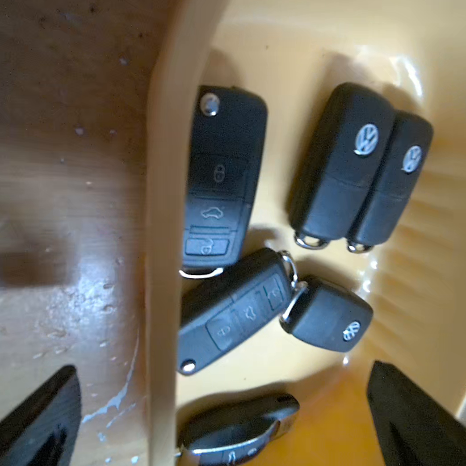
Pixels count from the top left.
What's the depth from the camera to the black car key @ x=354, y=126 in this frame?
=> Looking through the camera, the black car key @ x=354, y=126 is about 12.6 cm away.
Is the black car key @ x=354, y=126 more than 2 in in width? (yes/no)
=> no
